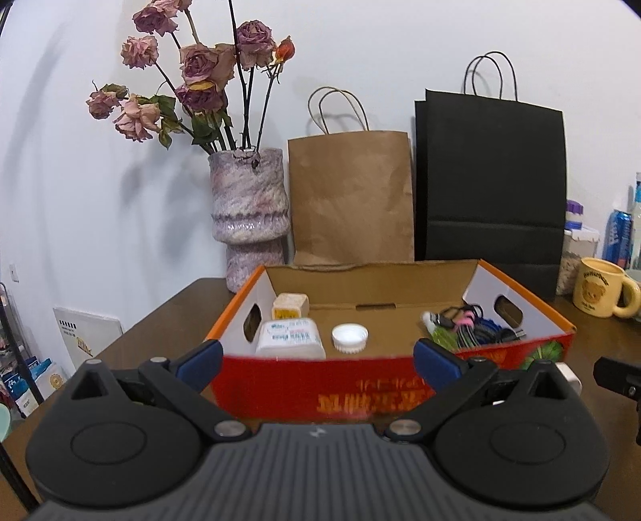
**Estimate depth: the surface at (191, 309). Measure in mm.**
It's 448 mm away.

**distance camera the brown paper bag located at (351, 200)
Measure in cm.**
Estimated at 47.0 cm.

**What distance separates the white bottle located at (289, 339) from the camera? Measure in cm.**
The camera is 27.6 cm from the white bottle located at (289, 339).

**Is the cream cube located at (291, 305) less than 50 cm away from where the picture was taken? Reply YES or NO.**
YES

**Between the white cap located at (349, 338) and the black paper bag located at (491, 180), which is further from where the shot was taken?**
I'd go with the black paper bag.

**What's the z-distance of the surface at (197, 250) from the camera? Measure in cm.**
Depth: 61.6 cm.

